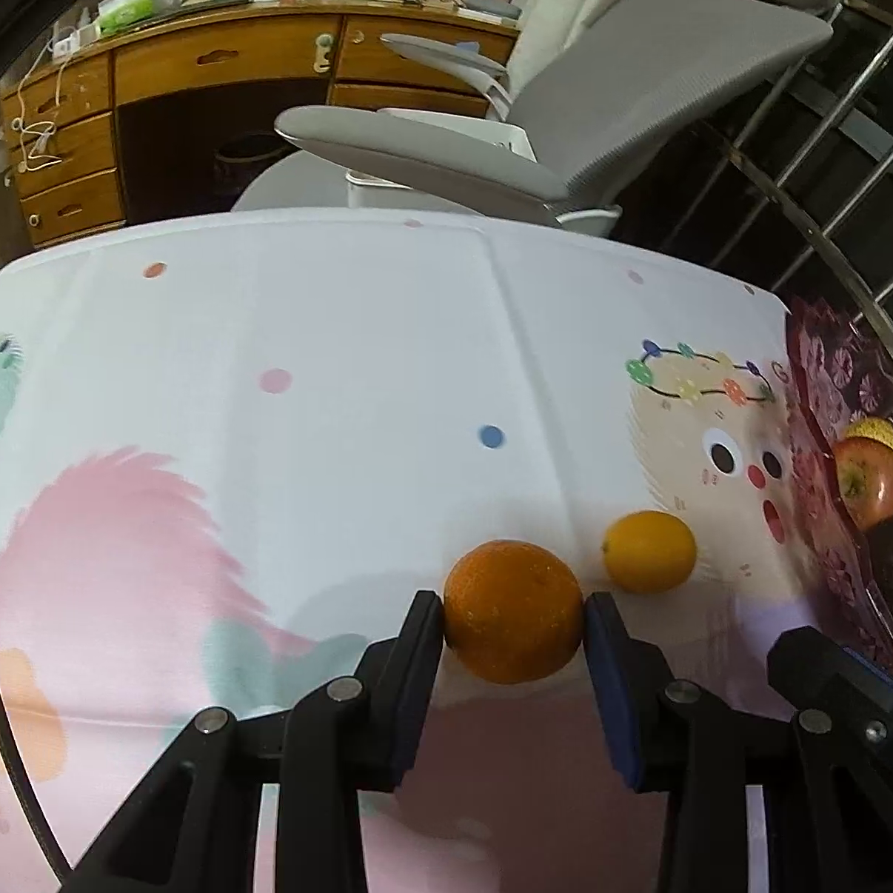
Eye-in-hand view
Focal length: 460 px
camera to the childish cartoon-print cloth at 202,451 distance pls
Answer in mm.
139 millimetres

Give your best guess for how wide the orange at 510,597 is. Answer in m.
0.035 metres

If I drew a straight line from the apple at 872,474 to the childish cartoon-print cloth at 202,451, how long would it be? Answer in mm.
294 millimetres

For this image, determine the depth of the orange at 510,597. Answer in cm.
11.0 centimetres

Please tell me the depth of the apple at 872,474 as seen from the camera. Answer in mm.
173 millimetres

